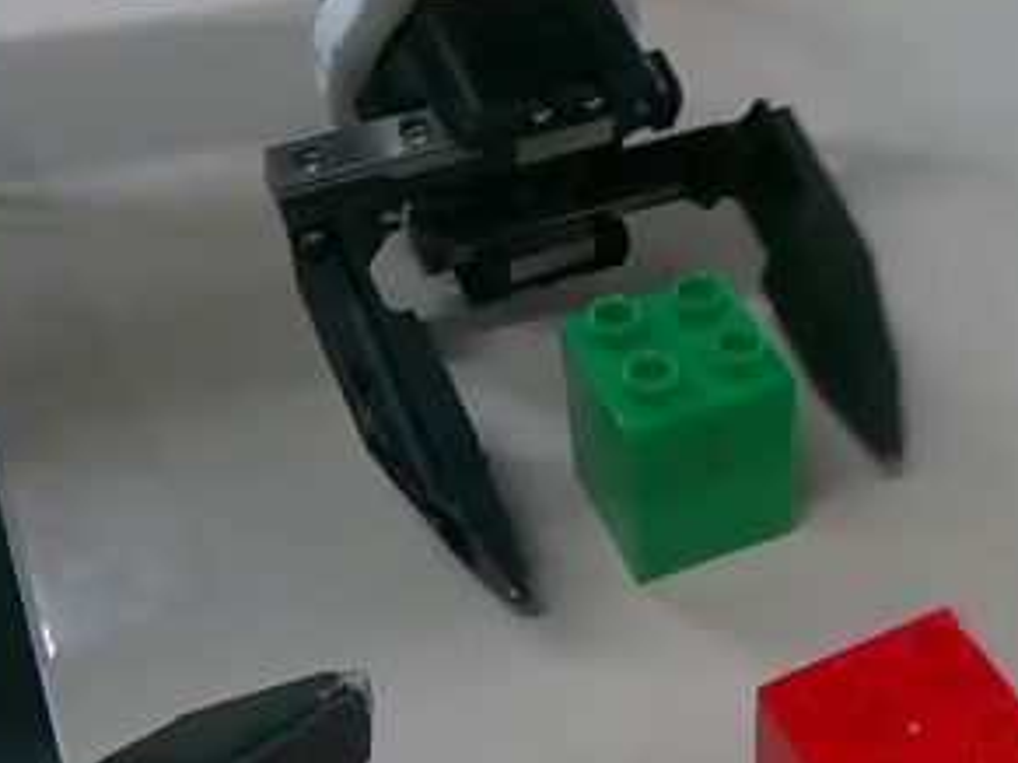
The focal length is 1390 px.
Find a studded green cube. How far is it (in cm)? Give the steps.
Pixel: (683, 397)
Edges: (651, 297), (720, 553)
Span in the image = sqrt((720 - 651)^2 + (553 - 297)^2) = 265 px
Actual span: about 4.5 cm
Distance from the camera = focal length * actual span / span in the image = 1390 * 4.5 / 265 = 23.6 cm
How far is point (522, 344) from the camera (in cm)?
27.9
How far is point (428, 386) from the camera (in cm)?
23.7
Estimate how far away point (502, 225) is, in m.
0.265
